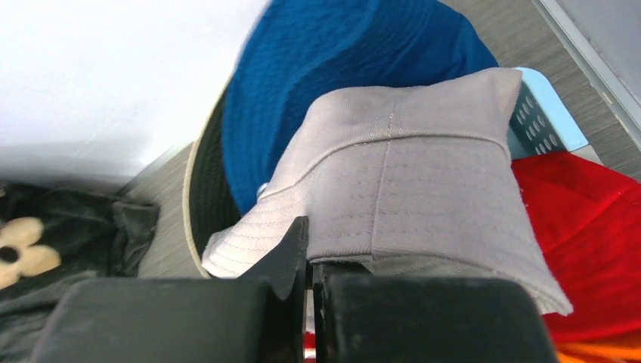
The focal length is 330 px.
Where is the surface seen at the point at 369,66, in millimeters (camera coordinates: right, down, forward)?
(29, -66, 182)

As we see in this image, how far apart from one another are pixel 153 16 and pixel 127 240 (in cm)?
33.1

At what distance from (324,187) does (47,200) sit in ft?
1.62

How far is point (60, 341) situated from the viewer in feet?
0.10

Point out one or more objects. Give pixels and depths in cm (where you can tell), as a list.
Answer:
- red hat [589, 227]
- royal blue hat [340, 68]: 18.5 cm
- grey hat [415, 197]: 10.5 cm

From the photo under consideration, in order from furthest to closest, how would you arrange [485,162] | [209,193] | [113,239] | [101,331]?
[113,239] > [209,193] > [485,162] > [101,331]

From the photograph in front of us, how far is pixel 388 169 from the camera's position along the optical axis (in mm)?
114

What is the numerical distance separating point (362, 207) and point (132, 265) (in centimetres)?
50.6

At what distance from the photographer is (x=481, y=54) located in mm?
190

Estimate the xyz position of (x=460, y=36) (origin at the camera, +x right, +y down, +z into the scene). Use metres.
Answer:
(0.082, -0.085, 0.185)

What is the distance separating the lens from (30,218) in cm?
42.0

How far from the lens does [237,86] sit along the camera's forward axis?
0.22 metres

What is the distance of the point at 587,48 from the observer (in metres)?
0.28

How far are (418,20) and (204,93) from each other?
0.33 m

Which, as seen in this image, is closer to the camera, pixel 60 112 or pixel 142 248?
pixel 60 112

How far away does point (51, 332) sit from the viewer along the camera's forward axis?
3.1 cm

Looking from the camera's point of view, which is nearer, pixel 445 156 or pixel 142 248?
pixel 445 156

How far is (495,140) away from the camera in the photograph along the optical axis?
118 millimetres
